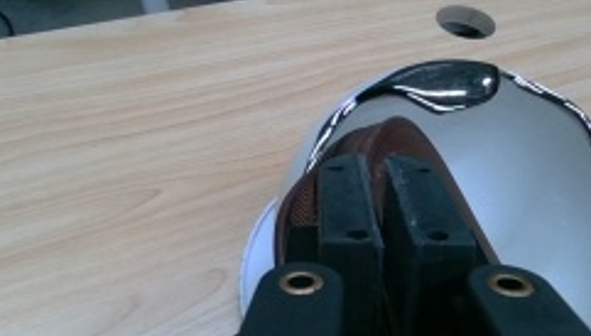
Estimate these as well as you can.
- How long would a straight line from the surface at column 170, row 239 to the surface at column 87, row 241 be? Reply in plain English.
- The Euclidean distance from the surface at column 170, row 239 to the surface at column 87, row 241 measures 42 mm.
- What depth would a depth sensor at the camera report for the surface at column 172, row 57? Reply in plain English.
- From the look of it, the surface at column 172, row 57 is 383 mm from the camera.
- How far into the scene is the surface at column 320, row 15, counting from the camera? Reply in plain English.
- The camera sees the surface at column 320, row 15 at a depth of 431 mm.
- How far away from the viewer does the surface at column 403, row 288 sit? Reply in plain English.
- The surface at column 403, row 288 is at a depth of 81 mm.
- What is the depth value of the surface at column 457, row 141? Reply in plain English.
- The camera sees the surface at column 457, row 141 at a depth of 240 mm.
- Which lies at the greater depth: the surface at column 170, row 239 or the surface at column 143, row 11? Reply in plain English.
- Of the pair the surface at column 170, row 239 and the surface at column 143, row 11, the one farther out is the surface at column 143, row 11.
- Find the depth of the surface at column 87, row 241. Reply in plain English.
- The camera sees the surface at column 87, row 241 at a depth of 276 mm.
